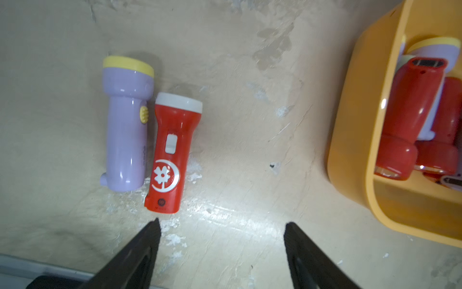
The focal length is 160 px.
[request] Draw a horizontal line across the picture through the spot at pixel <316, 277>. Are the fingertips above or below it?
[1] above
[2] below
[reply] 1
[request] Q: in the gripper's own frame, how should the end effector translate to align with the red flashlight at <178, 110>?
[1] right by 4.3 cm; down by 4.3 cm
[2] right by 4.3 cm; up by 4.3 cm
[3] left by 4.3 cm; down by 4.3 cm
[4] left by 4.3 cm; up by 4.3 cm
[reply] 4
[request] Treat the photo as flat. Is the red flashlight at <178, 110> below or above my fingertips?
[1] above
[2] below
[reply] 1
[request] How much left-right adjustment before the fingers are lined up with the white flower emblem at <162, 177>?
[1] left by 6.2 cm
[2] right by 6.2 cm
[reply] 1
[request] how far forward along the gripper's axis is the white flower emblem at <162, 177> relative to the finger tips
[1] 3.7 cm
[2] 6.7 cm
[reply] 2
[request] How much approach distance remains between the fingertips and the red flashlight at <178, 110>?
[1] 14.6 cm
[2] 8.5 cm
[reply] 2
